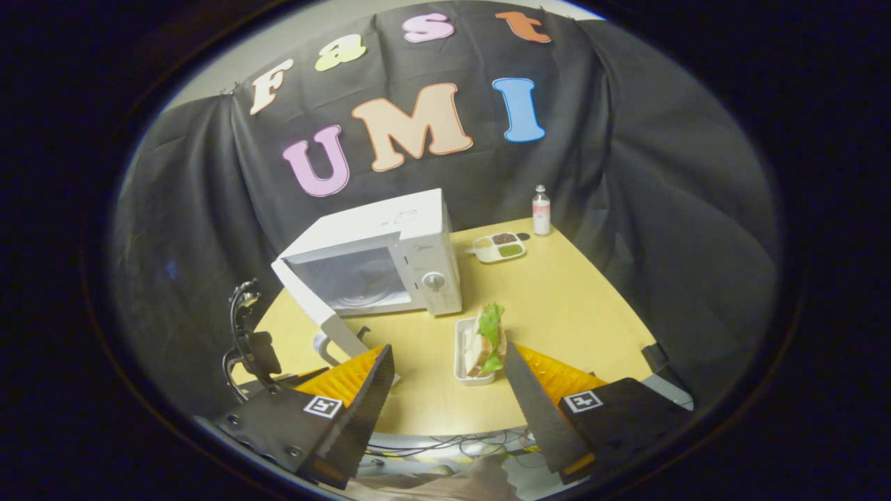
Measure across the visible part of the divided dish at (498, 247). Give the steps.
Real span ≈ 17.5 cm
Endpoints: (472, 253), (523, 242)
Span in the image = √((523 - 472)² + (253 - 242)²) = 52 px
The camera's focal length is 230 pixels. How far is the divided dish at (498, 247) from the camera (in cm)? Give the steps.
Distance = focal length × real span / span in the image = 230 × 17.5 / 52 = 77.4 cm
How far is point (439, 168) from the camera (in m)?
0.72
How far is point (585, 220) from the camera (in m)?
0.86
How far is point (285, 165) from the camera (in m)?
0.68
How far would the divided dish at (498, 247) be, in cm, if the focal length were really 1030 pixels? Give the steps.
Distance = focal length × real span / span in the image = 1030 × 17.5 / 52 = 346.6 cm
